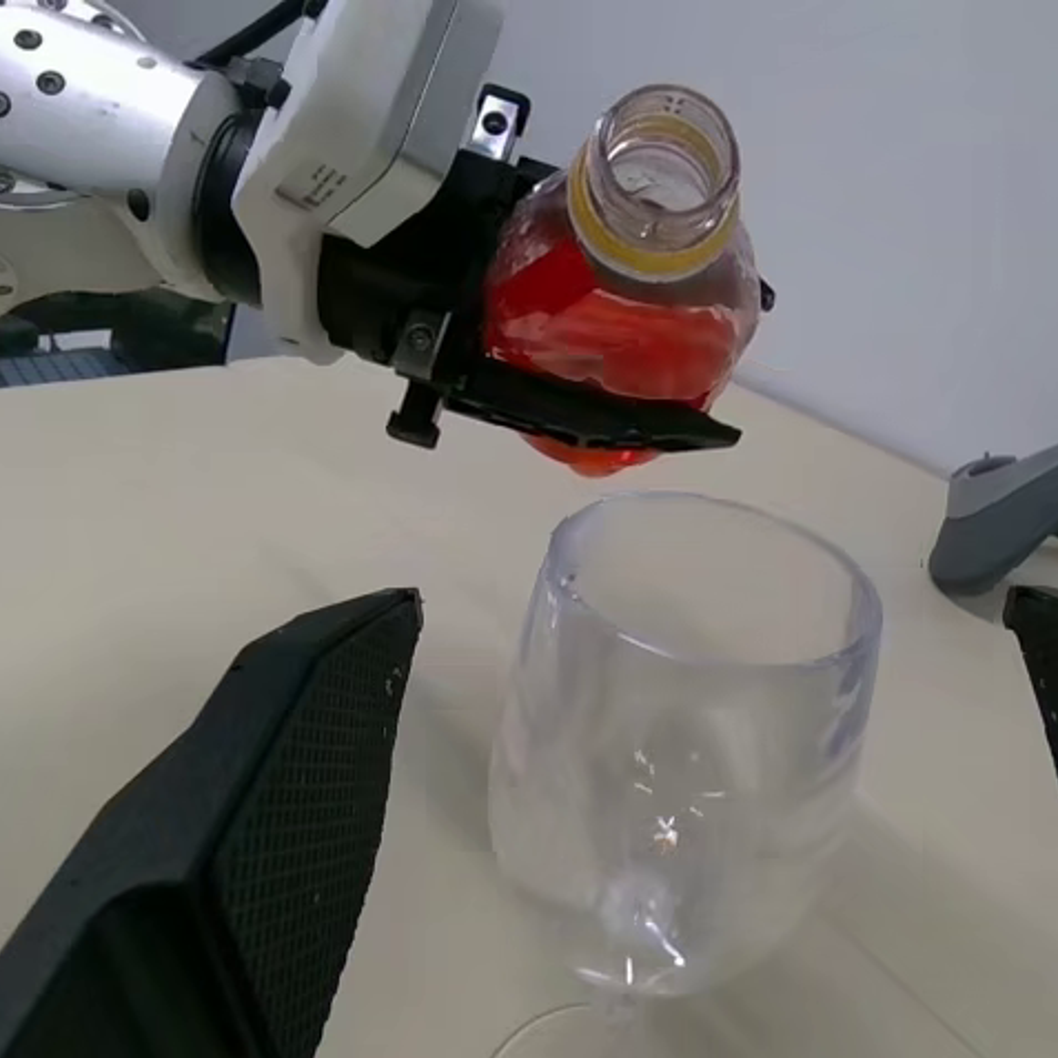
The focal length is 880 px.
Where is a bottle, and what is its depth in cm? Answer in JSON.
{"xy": [622, 282], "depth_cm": 17.8}
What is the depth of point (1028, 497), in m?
0.486
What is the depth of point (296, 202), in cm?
18.1
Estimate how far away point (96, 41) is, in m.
0.199
